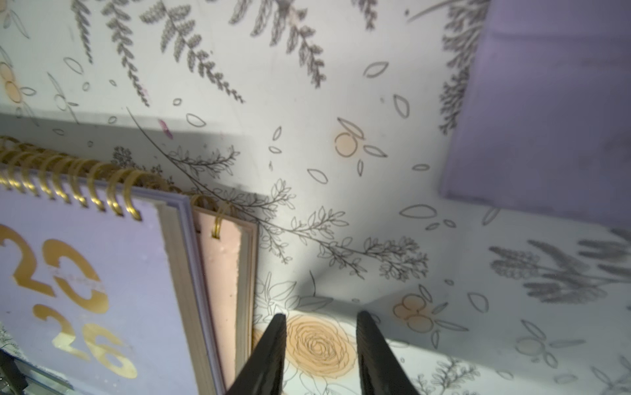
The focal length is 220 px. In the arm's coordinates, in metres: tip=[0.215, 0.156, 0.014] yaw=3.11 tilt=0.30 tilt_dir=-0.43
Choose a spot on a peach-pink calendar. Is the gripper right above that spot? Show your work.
Peach-pink calendar: pixel (222, 273)
Spot straight below the gripper: (323, 314)
Error right in the image ≈ -0.041 m
Error up in the image ≈ 0.022 m
Image right, in the arm's axes = (cos(yaw), sin(yaw)) = (cos(3.11), sin(3.11)) = (-1.000, 0.032)
Image up, in the arm's axes = (-sin(yaw), cos(yaw)) = (-0.032, -1.000)
Move = error right × image right + error up × image up = -0.041 × (-1.000, 0.032) + 0.022 × (-0.032, -1.000) = (0.040, -0.023) m
Target = tip + move = (0.215, 0.156) + (0.040, -0.023) = (0.255, 0.133) m
Distance to move = √(0.040² + (-0.023)²) = 0.046 m
Lined up (within 0.02 m)? 0.046 ≥ 0.02, so no
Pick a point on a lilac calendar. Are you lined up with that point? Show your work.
Lilac calendar: pixel (85, 273)
Spot straight below the gripper: (323, 314)
Error right in the image ≈ -0.102 m
Error up in the image ≈ 0.018 m
Image right, in the arm's axes = (cos(yaw), sin(yaw)) = (cos(3.11), sin(3.11)) = (-1.000, 0.032)
Image up, in the arm's axes = (-sin(yaw), cos(yaw)) = (-0.032, -1.000)
Move = error right × image right + error up × image up = -0.102 × (-1.000, 0.032) + 0.018 × (-0.032, -1.000) = (0.101, -0.021) m
Target = tip + move = (0.215, 0.156) + (0.101, -0.021) = (0.316, 0.135) m
Distance to move = √(0.101² + (-0.021)²) = 0.103 m
Lined up (within 0.02 m)? 0.103 ≥ 0.02, so no
